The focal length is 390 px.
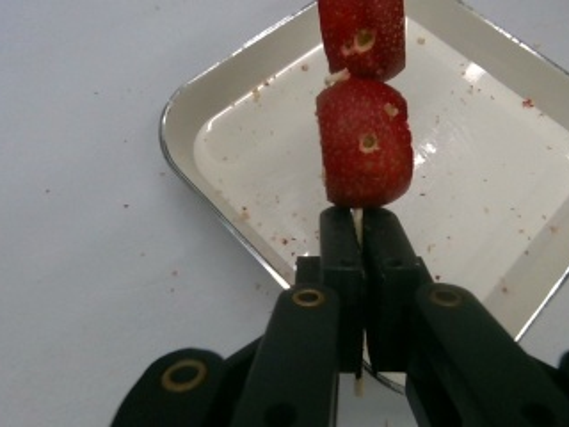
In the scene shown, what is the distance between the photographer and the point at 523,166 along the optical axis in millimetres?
156

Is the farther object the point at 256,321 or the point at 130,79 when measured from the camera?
the point at 130,79

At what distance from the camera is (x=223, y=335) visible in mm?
135

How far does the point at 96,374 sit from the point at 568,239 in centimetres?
17.6

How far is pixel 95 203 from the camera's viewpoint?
156 millimetres

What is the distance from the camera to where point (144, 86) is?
17.9cm

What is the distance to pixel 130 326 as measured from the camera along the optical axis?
13.7cm

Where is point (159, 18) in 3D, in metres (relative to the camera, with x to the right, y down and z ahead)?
(-0.062, -0.097, 0.196)

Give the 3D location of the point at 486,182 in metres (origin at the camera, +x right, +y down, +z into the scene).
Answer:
(0.084, -0.013, 0.153)

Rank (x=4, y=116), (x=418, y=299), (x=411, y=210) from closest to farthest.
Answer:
1. (x=418, y=299)
2. (x=411, y=210)
3. (x=4, y=116)

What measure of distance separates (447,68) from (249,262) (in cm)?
13.0

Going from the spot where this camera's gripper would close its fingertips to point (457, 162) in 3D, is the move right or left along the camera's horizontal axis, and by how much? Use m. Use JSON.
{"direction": "right", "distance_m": 0.054}

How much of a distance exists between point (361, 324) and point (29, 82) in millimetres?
184

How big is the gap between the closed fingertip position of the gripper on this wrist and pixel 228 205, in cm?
5.7

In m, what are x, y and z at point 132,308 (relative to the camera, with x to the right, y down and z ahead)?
(-0.053, 0.033, 0.139)

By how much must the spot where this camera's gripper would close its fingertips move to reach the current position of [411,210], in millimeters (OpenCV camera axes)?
(31, -7, 37)

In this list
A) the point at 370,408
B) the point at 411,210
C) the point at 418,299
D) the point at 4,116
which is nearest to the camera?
the point at 418,299

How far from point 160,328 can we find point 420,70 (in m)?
0.157

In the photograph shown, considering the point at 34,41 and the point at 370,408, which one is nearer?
the point at 370,408

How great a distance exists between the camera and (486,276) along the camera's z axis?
13.8cm

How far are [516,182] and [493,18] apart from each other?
10.2 centimetres

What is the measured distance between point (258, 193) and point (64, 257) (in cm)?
7.5

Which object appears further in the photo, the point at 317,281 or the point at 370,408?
the point at 370,408

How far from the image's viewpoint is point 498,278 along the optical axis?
137 mm

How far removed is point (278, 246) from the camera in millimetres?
144

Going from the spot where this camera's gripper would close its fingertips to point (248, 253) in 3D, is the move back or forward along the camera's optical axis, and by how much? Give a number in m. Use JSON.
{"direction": "forward", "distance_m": 0.035}

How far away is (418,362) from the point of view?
0.069 meters
